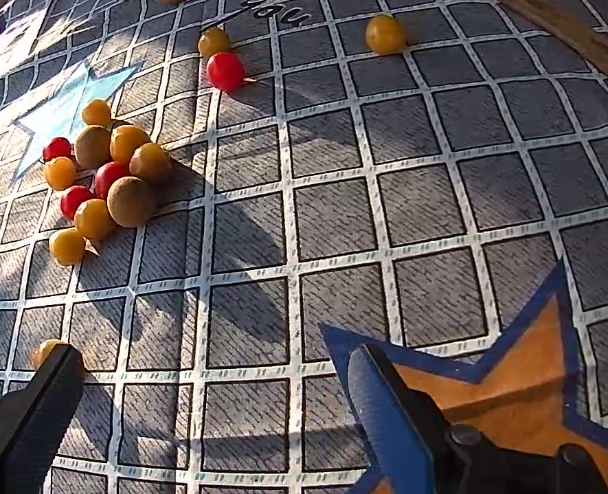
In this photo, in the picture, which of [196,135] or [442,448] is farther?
[196,135]

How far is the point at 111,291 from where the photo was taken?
0.191 meters

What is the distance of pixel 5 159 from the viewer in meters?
0.270

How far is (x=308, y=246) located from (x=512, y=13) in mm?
214

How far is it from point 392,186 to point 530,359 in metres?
0.096

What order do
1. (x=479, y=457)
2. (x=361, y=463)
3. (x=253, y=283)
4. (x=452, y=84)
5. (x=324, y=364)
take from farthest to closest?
1. (x=452, y=84)
2. (x=253, y=283)
3. (x=324, y=364)
4. (x=361, y=463)
5. (x=479, y=457)

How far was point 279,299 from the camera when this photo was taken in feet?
0.570

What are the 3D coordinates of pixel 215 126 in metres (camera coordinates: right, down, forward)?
(-0.048, -0.067, 0.224)

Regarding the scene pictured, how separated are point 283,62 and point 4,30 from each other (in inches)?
19.40

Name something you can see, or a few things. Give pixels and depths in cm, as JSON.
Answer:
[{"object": "wooden stick", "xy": [521, 1], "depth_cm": 22.1}]

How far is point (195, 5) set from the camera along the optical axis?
0.998ft

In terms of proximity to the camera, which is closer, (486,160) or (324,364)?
(324,364)

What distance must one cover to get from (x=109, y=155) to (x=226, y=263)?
0.108 meters

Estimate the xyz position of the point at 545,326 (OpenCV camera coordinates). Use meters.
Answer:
(0.097, 0.031, 0.146)

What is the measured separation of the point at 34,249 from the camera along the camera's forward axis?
21.3 centimetres

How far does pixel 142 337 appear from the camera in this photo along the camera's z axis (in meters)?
0.176

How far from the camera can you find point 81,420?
16.3 centimetres

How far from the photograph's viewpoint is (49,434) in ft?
0.250
